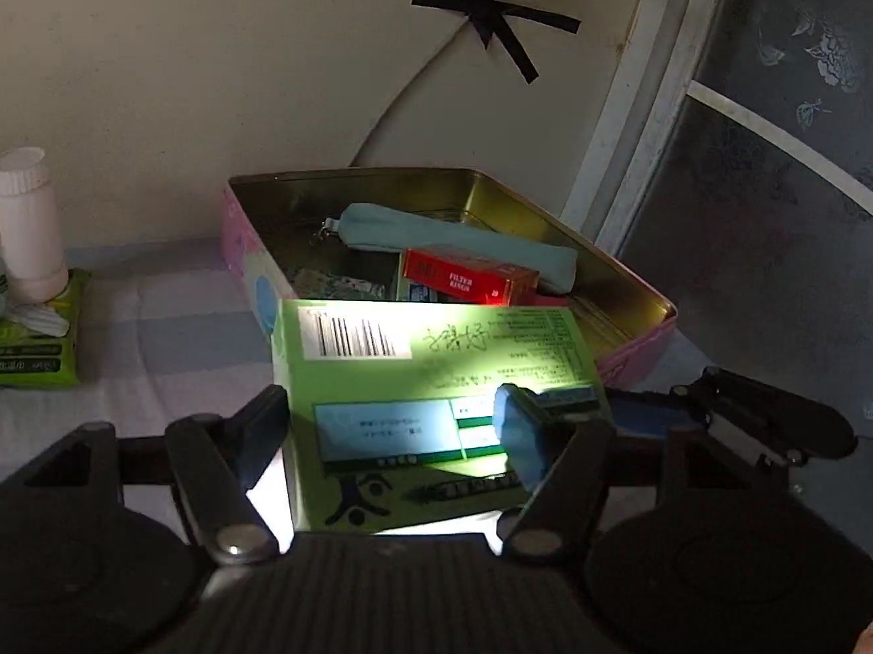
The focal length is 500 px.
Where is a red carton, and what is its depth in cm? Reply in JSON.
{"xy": [466, 276], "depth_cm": 33.2}
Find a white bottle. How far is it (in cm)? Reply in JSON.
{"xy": [19, 177], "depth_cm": 24.1}
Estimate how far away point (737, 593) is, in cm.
4.2
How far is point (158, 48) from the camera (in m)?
0.337
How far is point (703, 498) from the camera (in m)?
0.063
